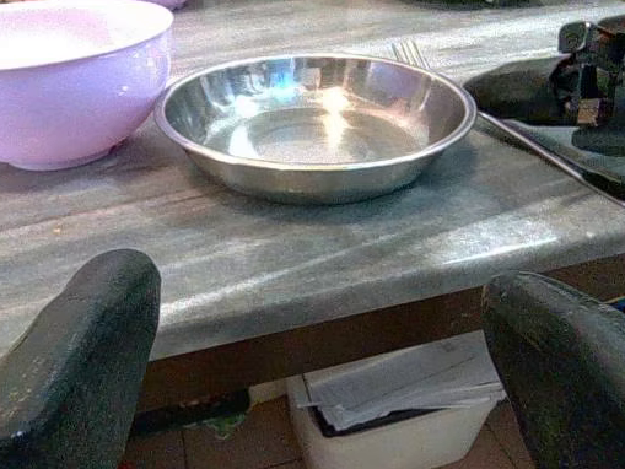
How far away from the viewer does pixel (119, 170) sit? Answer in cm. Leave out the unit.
25.1
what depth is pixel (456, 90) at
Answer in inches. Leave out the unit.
10.6
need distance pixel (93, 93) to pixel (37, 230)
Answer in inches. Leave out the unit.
2.5
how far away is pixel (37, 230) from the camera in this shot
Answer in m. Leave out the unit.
0.209
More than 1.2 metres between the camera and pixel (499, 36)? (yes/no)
no
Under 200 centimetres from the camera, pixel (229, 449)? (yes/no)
yes
